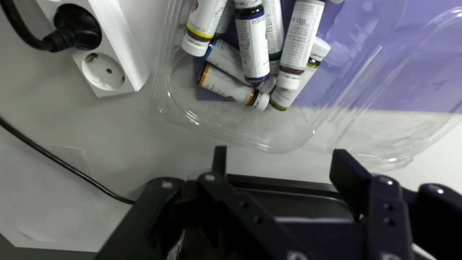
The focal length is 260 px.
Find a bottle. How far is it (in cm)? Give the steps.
Location: (292, 50)
Edge pixels: (286, 39), (312, 46)
Size in pixels = √((312 - 286)² + (46 - 39)²) = 27 px
Actual size ≈ 2.3 cm
Distance = focal length × actual size / size in pixels = 260 × 2.3 / 27 = 22.1 cm
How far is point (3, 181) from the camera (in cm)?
43.4
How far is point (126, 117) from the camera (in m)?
0.33
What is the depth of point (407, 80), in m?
0.27
